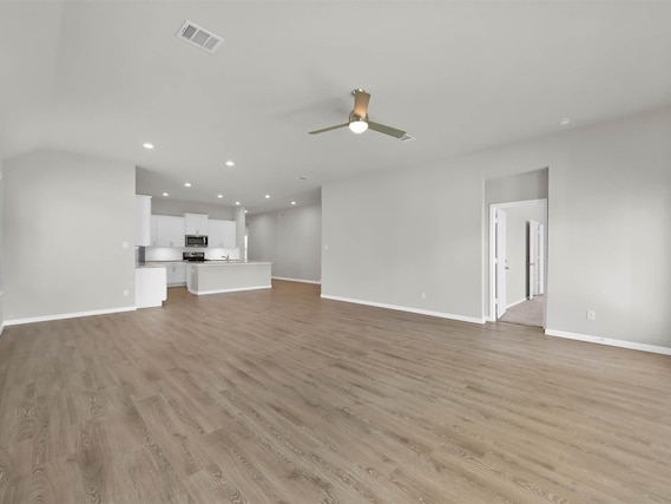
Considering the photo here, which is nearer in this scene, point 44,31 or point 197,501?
point 197,501

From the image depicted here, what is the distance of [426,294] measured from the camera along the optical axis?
5.88 metres

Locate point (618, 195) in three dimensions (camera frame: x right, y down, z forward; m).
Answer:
(3.68, -0.74, 3.82)

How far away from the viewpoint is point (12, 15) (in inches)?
86.1

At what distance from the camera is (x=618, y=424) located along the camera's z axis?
2.13 m

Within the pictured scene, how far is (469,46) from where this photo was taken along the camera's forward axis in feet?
8.16

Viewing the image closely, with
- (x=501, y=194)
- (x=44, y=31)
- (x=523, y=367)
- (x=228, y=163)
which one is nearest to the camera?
(x=44, y=31)

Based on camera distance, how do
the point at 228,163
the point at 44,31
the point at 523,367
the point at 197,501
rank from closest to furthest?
the point at 197,501 → the point at 44,31 → the point at 523,367 → the point at 228,163

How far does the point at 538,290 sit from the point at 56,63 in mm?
10463

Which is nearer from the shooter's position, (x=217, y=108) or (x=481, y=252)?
(x=217, y=108)

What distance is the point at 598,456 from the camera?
1.80 meters

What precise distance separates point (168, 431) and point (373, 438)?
1.40m

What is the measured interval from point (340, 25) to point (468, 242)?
13.4ft

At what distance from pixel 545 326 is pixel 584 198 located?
1.89m

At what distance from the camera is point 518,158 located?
4706 mm

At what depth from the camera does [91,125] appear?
4296 millimetres

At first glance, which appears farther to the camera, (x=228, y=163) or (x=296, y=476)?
(x=228, y=163)

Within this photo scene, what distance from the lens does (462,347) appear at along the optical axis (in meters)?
3.91

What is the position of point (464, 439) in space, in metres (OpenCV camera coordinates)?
(0.86, 1.24, 2.00)

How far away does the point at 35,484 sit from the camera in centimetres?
173

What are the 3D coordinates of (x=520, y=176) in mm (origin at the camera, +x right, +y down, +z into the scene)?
(3006, -1221, 4848)

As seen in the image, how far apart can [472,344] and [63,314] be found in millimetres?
6737

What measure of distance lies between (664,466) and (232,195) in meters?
9.86
